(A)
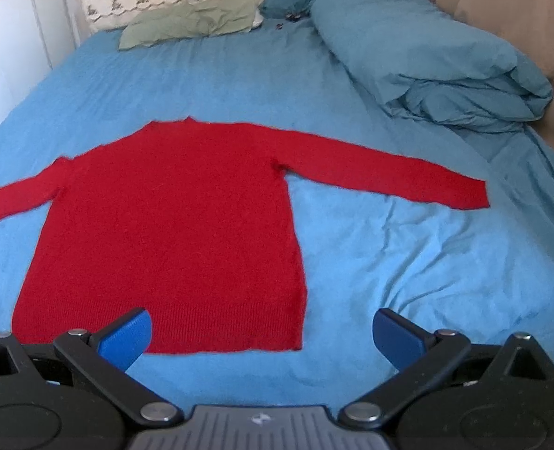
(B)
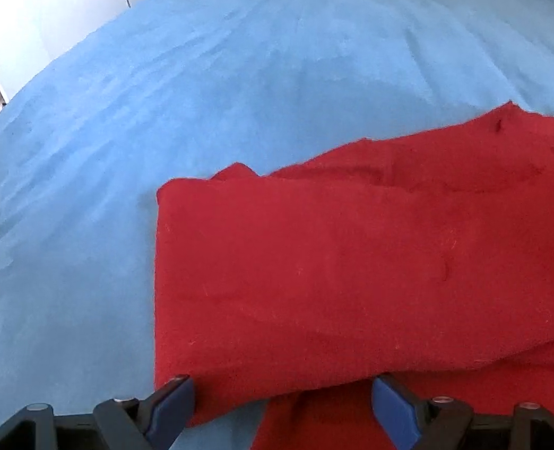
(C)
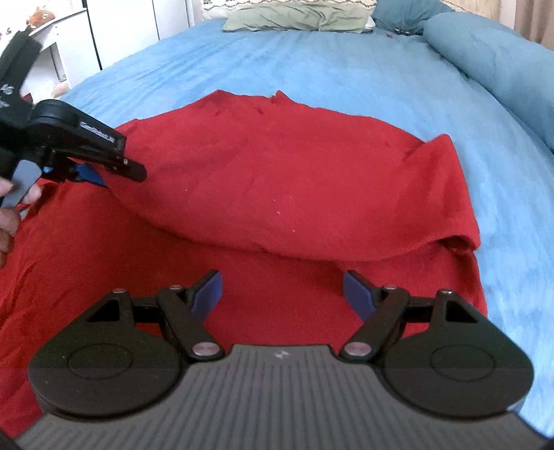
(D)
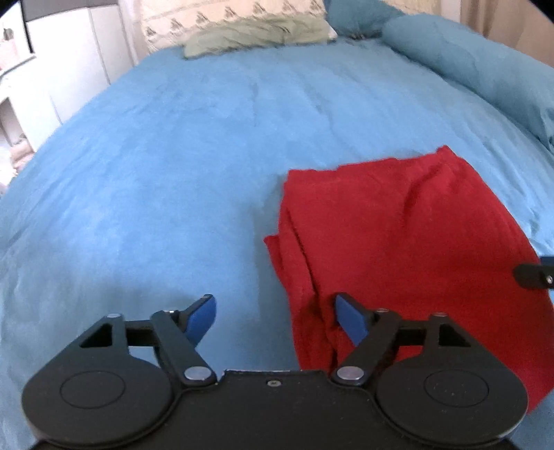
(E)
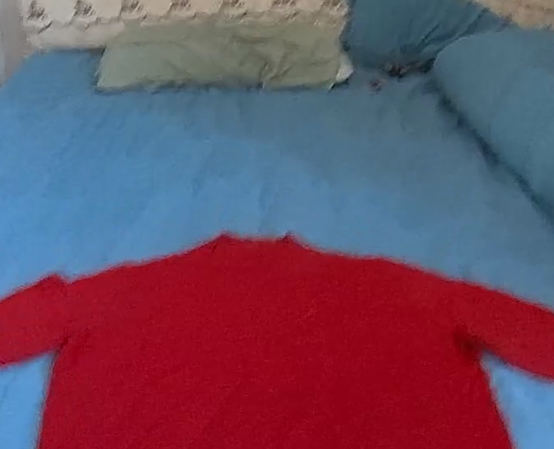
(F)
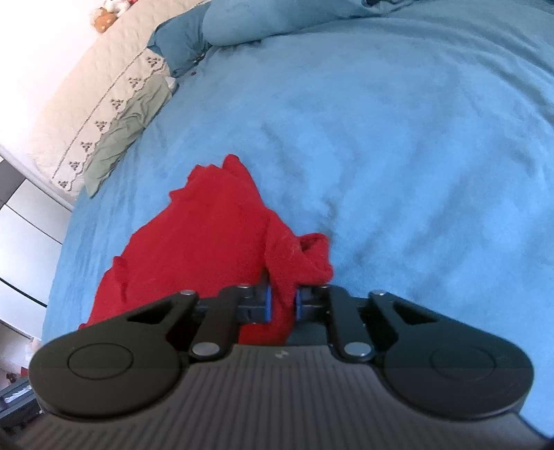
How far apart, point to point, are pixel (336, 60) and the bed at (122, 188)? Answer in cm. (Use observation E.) about 79.1 centimetres
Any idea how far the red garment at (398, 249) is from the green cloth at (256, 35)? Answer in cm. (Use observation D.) about 105.6 centimetres
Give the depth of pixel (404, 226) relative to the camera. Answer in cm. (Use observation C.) about 17.9 centimetres
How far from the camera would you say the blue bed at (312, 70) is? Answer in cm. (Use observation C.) about 45.5 centimetres
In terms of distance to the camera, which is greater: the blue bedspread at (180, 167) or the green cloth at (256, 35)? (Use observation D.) the green cloth
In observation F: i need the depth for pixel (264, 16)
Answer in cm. about 37.6 centimetres
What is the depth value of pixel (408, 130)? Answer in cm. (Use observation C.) about 27.6 centimetres
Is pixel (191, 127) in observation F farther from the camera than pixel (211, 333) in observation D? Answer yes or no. yes
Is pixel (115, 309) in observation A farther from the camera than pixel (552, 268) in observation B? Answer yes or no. yes
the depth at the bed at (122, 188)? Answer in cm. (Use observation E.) about 97.8 centimetres
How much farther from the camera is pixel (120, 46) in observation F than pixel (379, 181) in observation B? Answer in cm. 69.6 centimetres
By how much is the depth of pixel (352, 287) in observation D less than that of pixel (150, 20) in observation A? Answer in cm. 121.7 centimetres
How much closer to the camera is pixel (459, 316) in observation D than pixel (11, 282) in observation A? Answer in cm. 32.4 centimetres
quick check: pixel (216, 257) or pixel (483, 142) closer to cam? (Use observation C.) pixel (216, 257)
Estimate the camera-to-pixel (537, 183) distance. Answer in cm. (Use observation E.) about 99.1 centimetres
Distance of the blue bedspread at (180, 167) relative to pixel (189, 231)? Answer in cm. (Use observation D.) about 11.2 centimetres
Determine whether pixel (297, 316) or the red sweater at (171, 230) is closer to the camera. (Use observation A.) pixel (297, 316)
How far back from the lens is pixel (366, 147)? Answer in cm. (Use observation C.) about 24.6 centimetres
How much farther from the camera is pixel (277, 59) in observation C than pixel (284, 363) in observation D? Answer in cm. 38.5 centimetres
